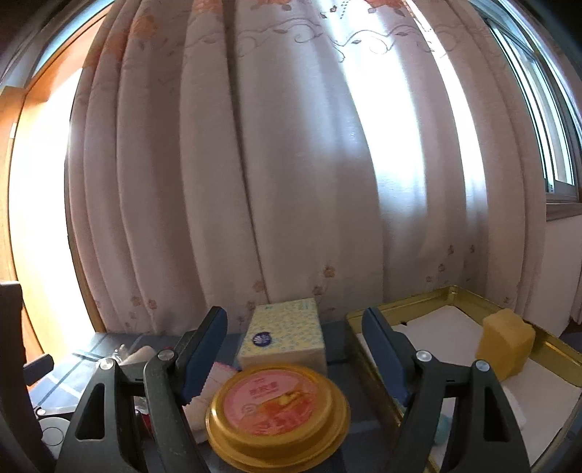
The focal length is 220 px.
Figure out whether the round tin at column 278, row 411 or pixel column 382, row 235 is nearer the camera.
The round tin at column 278, row 411.
How much distance separates the camera from pixel column 373, row 426? (in centimetres)
~14.8 cm.
Is pixel column 427, row 193 more in the foreground than pixel column 248, row 382?
No.
does pixel column 330, row 357 sit closer to the lens than pixel column 298, row 211 does
Yes.
From where this photo was taken, how far away is pixel column 182, row 215? (in centimetres)
~30.2 cm.
